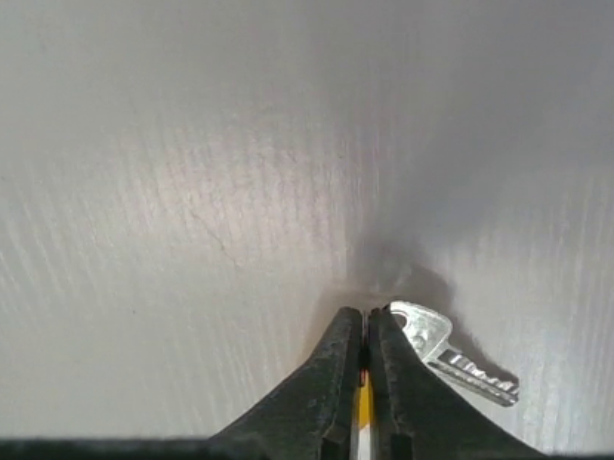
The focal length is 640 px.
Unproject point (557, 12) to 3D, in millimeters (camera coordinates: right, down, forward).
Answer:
(46, -40, 112)

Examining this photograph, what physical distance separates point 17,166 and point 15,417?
10.2 cm

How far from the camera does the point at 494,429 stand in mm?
79

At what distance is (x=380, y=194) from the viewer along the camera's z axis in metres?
0.14

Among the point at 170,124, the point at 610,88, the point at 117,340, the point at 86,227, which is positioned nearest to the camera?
the point at 610,88

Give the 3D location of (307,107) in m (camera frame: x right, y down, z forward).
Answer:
(0.000, -0.025, 0.133)

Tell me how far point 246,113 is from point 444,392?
74mm

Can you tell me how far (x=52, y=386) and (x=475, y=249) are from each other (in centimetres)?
13.9

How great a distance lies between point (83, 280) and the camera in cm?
17.5

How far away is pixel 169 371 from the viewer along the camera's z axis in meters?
0.19

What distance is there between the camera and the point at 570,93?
12.0 cm

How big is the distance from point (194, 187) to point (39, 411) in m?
0.11

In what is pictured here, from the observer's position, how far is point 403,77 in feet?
0.41

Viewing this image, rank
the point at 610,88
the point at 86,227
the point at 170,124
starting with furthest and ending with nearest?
the point at 86,227
the point at 170,124
the point at 610,88

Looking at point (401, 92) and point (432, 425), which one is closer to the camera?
point (432, 425)

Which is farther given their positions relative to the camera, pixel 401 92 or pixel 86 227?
pixel 86 227

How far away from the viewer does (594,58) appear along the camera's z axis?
115 mm

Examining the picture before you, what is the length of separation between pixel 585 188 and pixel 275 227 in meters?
0.07

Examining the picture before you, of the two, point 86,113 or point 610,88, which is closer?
point 610,88

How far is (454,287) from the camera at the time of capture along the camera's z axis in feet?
0.50

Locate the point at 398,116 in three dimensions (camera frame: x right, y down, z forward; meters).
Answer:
(0.019, -0.023, 0.130)

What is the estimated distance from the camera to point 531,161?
130mm

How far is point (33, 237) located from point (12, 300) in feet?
0.09
